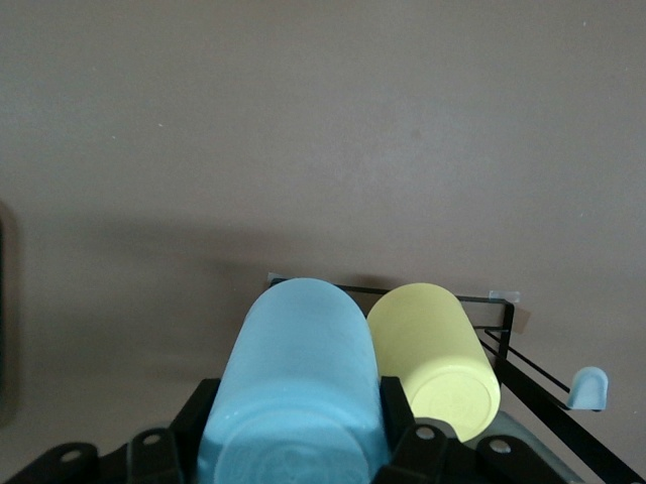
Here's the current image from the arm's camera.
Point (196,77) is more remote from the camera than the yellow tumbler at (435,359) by 12 cm.
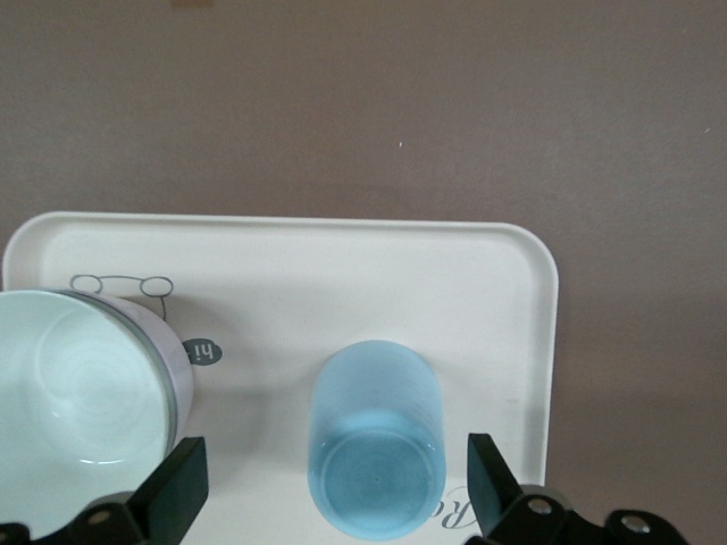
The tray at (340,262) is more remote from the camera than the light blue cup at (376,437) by 9 cm.
